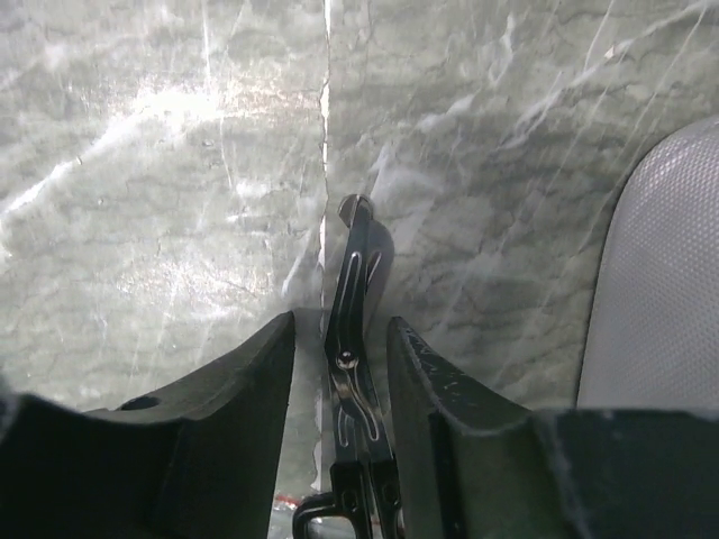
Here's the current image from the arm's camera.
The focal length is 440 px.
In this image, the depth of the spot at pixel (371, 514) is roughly 16.7 centimeters.
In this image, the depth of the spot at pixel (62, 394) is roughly 16.2 centimeters.
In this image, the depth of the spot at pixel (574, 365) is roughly 15.6 centimeters.
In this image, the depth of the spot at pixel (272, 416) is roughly 11.1 centimeters.
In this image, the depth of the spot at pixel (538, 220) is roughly 14.3 centimeters.
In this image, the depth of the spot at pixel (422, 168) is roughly 13.9 centimeters.
